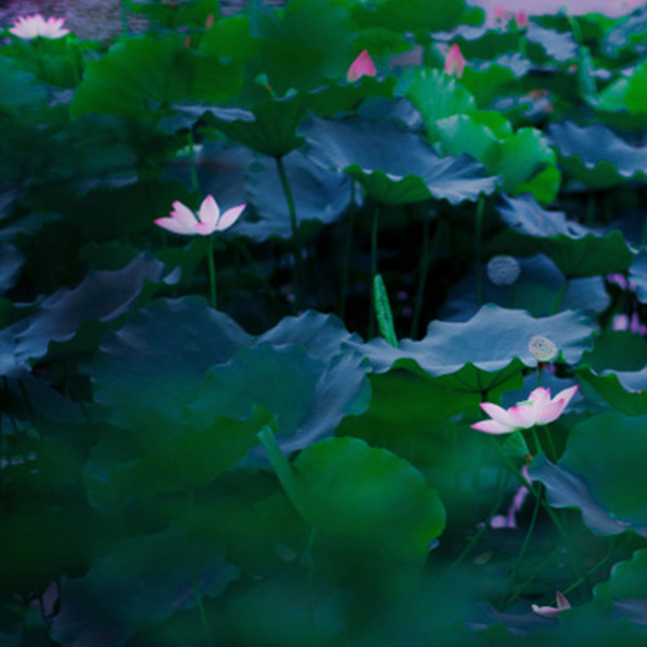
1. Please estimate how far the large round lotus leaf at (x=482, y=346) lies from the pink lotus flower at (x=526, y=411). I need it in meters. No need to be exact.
0.6 meters
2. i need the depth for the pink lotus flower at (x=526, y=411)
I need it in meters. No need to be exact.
2.4 meters
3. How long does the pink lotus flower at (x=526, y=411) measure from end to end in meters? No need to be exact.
0.2 meters
